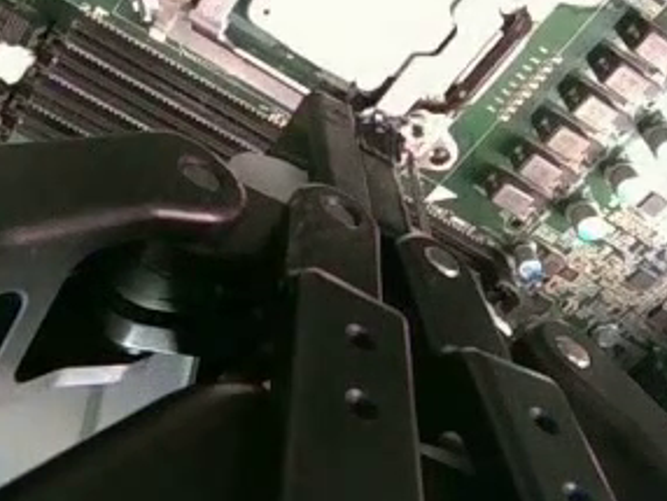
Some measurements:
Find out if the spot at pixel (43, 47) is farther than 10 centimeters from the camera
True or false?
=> true
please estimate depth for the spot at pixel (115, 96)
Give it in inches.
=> 8.9 inches
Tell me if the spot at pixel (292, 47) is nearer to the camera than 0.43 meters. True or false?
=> true
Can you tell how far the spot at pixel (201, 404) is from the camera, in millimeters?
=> 86 millimeters
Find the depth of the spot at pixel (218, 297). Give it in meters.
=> 0.113 meters
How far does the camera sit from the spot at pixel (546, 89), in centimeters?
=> 23.5 centimeters
